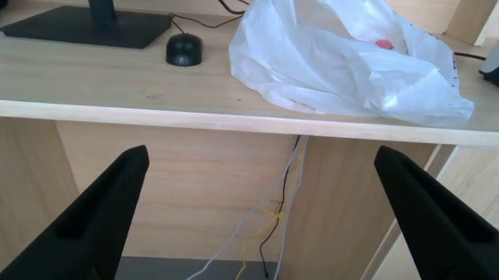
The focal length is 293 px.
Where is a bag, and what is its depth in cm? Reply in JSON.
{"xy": [349, 58], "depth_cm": 24.3}
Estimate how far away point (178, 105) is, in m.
0.315
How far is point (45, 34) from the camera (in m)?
0.443
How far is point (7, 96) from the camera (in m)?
0.310
